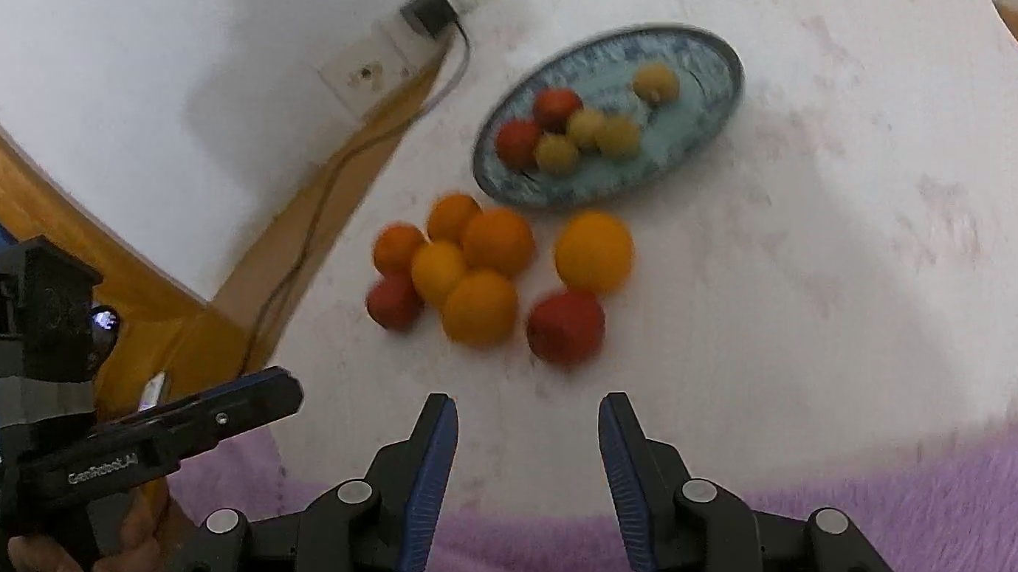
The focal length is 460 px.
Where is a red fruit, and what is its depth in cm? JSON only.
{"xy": [564, 328], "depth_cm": 17.1}
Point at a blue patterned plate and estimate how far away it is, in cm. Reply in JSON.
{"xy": [596, 68], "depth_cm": 30.1}
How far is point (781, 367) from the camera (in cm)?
14.4
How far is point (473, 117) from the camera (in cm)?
36.5
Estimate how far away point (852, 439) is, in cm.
11.7
